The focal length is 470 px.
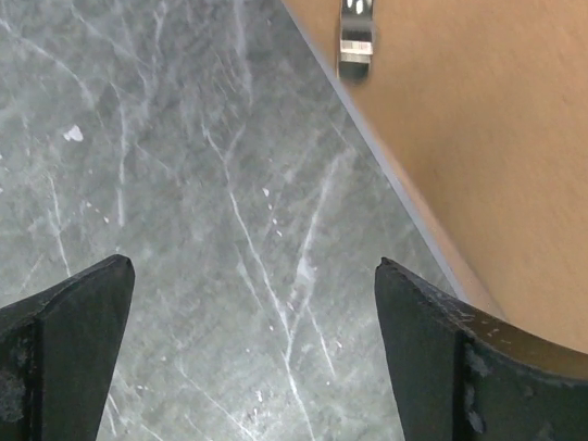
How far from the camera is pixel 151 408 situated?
1.082ft

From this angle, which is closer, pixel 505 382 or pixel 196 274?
pixel 505 382

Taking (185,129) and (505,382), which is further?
(185,129)

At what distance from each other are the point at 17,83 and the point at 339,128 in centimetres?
22.0

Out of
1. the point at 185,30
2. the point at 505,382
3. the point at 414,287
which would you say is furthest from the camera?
the point at 185,30

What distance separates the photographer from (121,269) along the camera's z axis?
0.448ft

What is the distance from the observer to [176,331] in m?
0.327

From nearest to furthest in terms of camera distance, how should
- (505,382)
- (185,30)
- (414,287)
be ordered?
(505,382) → (414,287) → (185,30)

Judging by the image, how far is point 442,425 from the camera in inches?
3.66

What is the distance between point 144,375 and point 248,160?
0.168m

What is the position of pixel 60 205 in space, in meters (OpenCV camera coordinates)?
(-0.160, -0.010, 0.312)

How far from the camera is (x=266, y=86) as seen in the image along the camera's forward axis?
31.9cm

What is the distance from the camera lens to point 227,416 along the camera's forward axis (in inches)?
13.21

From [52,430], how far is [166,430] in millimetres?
264

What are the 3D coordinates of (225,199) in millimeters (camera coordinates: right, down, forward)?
(-48, -15, 323)

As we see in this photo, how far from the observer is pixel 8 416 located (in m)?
0.078

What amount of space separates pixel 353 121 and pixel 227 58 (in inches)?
3.79

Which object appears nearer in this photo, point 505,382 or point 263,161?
point 505,382

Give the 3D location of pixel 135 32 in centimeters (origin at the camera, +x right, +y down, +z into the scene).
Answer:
(-10.7, -12.7, 30.7)

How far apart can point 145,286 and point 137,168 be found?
8.1 centimetres

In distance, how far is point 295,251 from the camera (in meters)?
0.330

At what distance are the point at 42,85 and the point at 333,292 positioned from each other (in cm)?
24.4

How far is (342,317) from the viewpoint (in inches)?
13.29
